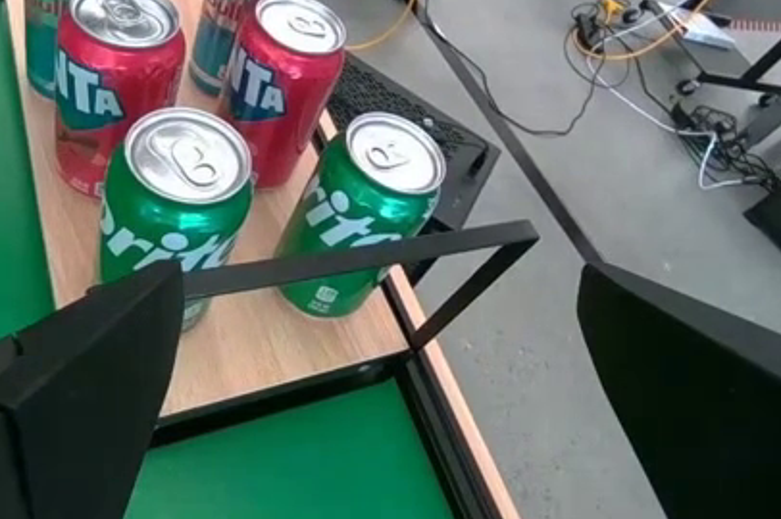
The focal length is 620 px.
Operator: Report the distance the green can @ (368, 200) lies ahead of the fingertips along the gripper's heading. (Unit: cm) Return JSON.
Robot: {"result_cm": 18.0}
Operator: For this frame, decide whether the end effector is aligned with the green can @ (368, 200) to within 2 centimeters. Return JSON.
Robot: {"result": false}
